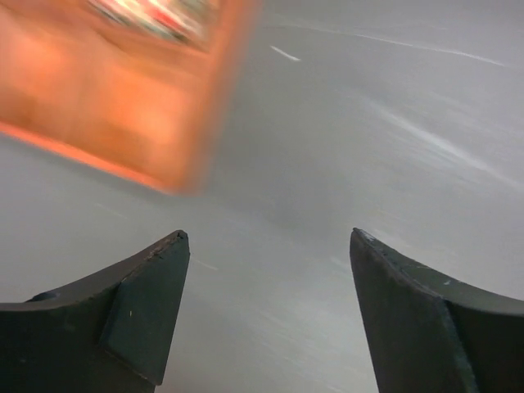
**Question:** how far is the orange wooden tray @ (120, 101) off the gripper centerline, left or right?
**Answer:** My estimate is 11.7 centimeters left.

